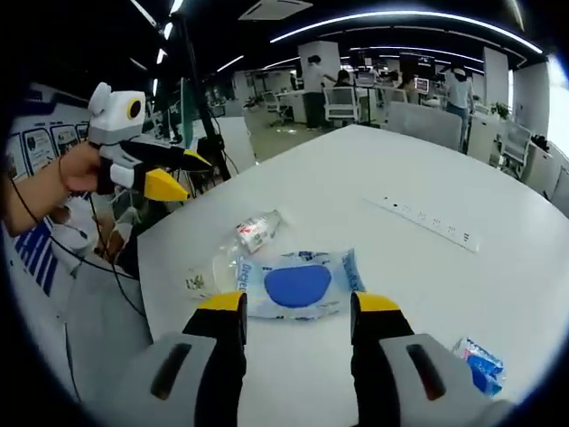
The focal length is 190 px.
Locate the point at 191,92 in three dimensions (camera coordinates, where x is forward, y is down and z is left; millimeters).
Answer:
(508, -416, 332)

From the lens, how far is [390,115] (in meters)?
0.84

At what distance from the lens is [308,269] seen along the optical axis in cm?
31.1

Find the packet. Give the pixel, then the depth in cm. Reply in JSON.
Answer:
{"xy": [298, 282], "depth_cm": 29.3}

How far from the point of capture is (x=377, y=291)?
10.12 inches

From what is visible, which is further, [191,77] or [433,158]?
[433,158]

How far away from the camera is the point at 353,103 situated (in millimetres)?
2329

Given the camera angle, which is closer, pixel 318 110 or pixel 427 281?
pixel 427 281

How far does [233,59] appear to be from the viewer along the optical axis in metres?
3.93

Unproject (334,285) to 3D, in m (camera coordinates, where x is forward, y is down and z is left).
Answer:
(0.278, 0.114, -0.078)

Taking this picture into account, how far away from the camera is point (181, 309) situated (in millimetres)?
290

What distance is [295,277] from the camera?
30.3cm

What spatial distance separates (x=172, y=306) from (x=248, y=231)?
0.736 ft

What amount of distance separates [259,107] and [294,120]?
3.892ft

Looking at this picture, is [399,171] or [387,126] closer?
[399,171]

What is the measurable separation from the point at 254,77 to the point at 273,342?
588.0 centimetres

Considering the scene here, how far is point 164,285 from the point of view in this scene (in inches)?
13.33

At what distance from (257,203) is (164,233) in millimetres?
300
